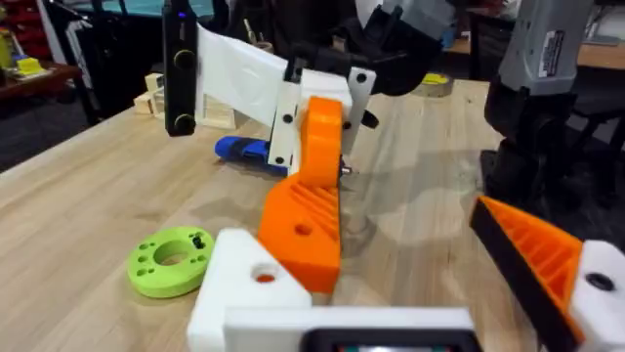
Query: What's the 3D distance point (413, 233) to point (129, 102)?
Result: About 250.1 cm.
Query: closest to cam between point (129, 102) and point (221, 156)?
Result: The closer one is point (221, 156).
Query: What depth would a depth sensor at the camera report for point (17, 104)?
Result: Close to 304.3 cm.
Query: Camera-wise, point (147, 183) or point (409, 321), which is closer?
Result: Should be point (409, 321).
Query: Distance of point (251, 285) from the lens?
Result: 13.1 cm from the camera.
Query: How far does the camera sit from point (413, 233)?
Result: Maybe 41.9 cm.
